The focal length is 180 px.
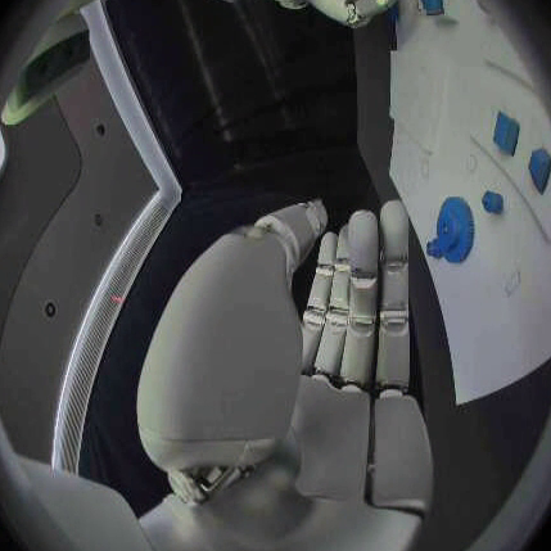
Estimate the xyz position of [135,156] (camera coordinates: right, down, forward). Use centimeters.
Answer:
(-139.0, -93.9, 123.5)

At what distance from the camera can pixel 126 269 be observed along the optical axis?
1153 millimetres

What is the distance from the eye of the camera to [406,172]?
0.242 m

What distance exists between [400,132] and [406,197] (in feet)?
0.327

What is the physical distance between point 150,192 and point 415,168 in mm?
2000

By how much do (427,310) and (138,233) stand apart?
6.084 ft

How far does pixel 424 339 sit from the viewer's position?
22.2 cm

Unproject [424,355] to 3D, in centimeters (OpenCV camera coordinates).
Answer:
(25.2, 11.0, 21.8)

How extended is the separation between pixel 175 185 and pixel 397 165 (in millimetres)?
2009

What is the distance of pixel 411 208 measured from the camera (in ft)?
0.806

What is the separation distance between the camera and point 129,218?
1252mm

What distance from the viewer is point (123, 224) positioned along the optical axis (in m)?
1.212

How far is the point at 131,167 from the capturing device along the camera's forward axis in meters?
1.222

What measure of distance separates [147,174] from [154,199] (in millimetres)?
243

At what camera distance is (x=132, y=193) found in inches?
49.85

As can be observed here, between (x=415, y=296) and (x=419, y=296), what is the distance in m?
0.018

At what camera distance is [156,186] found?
4.809 ft

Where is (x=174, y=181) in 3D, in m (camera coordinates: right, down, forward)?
(-1.119, -0.822, 1.620)
